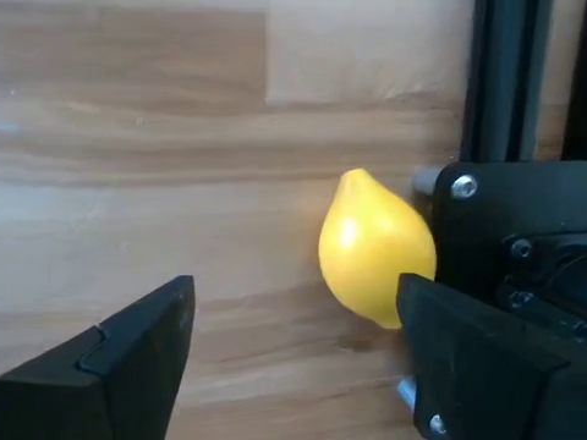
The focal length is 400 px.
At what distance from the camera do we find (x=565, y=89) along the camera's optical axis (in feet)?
0.611

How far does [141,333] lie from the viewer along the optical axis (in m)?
0.068

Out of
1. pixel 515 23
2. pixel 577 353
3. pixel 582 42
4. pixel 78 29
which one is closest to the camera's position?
pixel 577 353

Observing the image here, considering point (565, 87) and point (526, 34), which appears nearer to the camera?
point (526, 34)

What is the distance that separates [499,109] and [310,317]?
4.73 inches

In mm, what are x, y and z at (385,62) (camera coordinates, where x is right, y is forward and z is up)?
(38, 168, 66)

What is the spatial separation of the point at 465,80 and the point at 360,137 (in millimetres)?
54

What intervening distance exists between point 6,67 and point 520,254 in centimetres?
20.9

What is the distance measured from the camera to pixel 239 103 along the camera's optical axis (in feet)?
0.509

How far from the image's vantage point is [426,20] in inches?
6.64

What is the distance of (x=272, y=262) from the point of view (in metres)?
0.174

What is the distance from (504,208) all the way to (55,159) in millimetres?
177

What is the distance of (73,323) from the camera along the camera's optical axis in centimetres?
15.5

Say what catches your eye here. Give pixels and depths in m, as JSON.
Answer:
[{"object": "yellow lemon", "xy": [374, 259], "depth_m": 0.148}]

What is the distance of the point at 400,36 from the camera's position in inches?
6.58

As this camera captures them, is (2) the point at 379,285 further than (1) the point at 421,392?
No

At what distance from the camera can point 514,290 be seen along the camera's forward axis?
159mm

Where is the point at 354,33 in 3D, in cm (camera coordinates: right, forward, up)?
(2.4, 16.2, 7.6)
